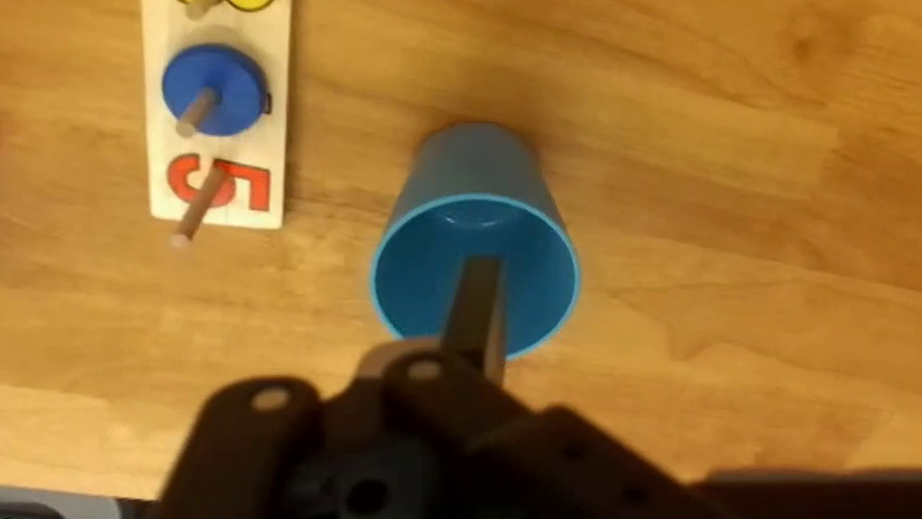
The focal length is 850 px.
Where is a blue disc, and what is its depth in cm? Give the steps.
Location: (211, 66)
Edge pixels: (163, 89), (266, 89)
Span in the image = 266 − 163 = 103 px
True span ≈ 3.9 cm
Depth = focal length × true span / span in the image = 850 × 3.9 / 103 = 32.2 cm
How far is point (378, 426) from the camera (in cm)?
11.0
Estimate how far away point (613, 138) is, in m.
0.383
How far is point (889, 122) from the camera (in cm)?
39.4
